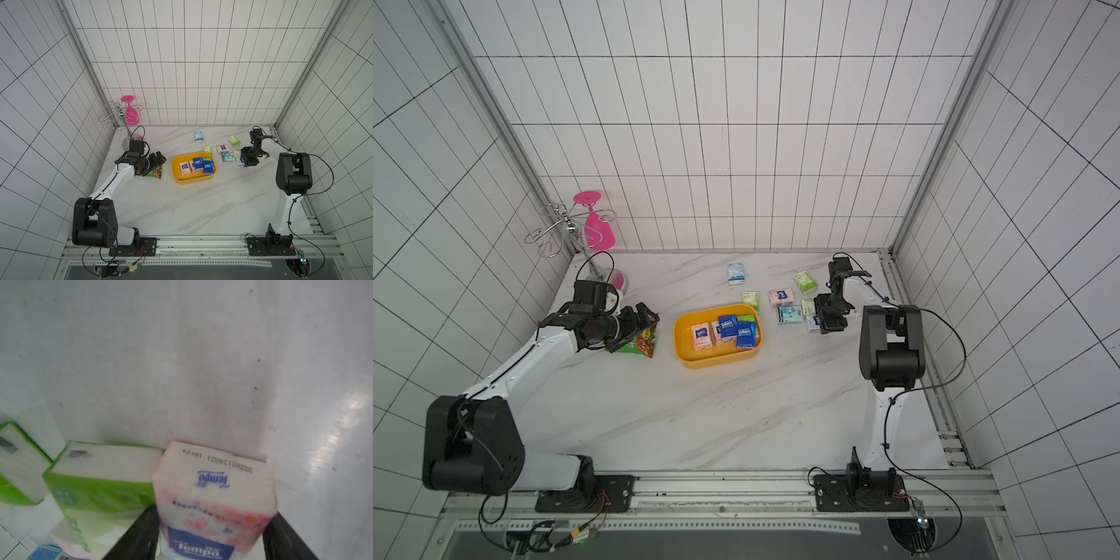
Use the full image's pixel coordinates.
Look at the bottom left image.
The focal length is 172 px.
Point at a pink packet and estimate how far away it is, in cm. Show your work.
Location: (210, 484)
Endpoints: (155, 495), (267, 524)
Span in the image = √((267 - 155)² + (524 - 495)²) = 116 px
True span ≈ 5.1 cm
Depth = focal length · true span / span in the image = 172 · 5.1 / 116 = 7.6 cm
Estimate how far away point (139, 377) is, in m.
0.078
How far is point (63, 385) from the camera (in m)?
0.090
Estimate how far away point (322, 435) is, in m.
0.073
